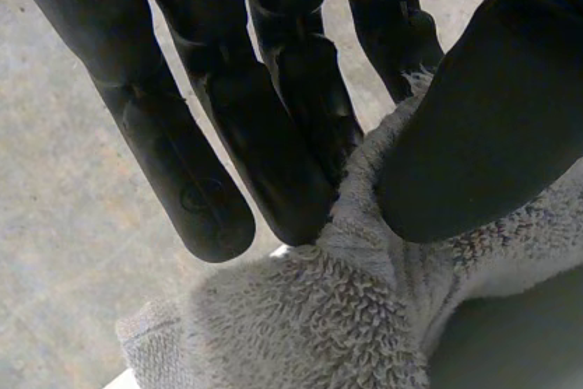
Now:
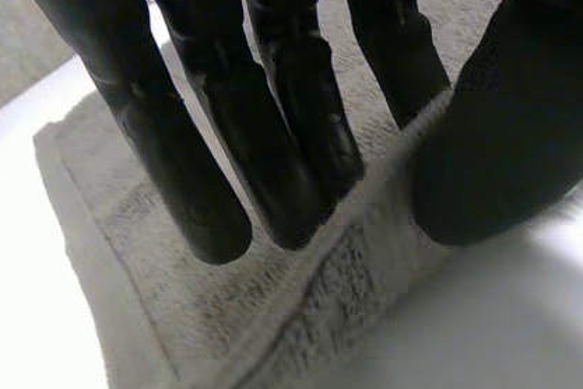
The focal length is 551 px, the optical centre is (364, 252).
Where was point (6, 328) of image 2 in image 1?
out of view
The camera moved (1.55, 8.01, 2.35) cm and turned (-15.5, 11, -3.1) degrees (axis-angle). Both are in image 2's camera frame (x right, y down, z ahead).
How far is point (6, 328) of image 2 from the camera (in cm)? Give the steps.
In image 1: out of view, so can't triangulate
Depth by eye ≈ 28.6 cm
